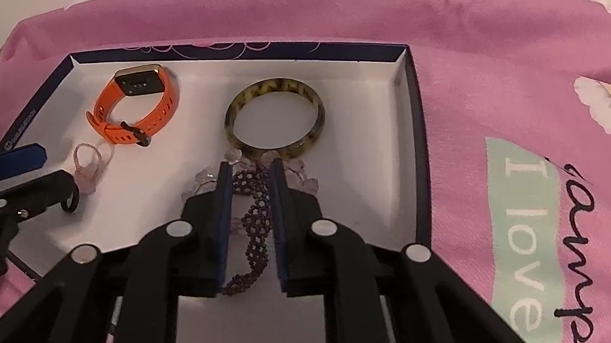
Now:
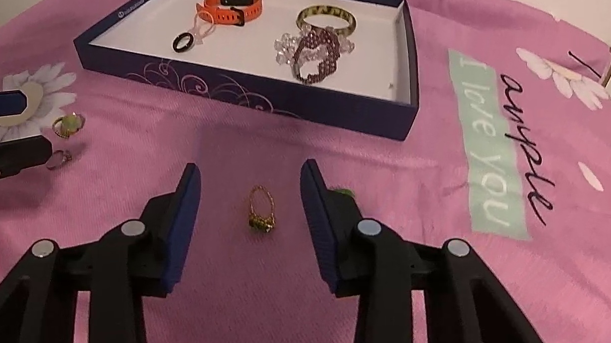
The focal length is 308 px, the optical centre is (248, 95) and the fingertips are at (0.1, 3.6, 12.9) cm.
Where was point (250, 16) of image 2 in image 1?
[159, 123]
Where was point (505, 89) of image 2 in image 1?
[570, 210]
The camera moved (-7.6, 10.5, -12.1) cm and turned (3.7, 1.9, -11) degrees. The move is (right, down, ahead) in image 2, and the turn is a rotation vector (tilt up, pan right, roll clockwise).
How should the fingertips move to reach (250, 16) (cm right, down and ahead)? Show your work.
In image 1: (159, 123)
Lens distortion: small
With the camera's turn undone = (159, 123) rotated by (-3.7, -1.9, 11) degrees = (142, 125)
Disparity in y = 125 - 16 = 109 px
Pixels from centre = 125 - 95 = 30 px
Depth = (focal length × move down - pixels from centre × move ahead) / disparity = (308 × 10.5 - 30 × (-12.1)) / 109 = (3234 - (-363)) / 109 = 3597 / 109 = 33.0 cm
Right of the camera ≈ 0.3 cm
Down from the camera ≈ -8.6 cm
Offset = (right, down, depth) - fingertips = (0.3, -8.6, 33.0) - (0.1, 3.6, 12.9) = (0.2, -12.2, 20.1) cm
Would the fingertips close on that exact spot? no
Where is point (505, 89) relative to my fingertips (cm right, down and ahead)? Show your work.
In image 1: (570, 210)
Lens distortion: too large to triangulate
Estimated depth ≈ 20.8 cm
Right of the camera ≈ 23.4 cm
Down from the camera ≈ -0.5 cm
Offset = (right, down, depth) - fingertips = (23.4, -0.5, 20.8) - (0.1, 3.6, 12.9) = (23.3, -4.1, 7.9) cm
Would the fingertips close on that exact spot? no
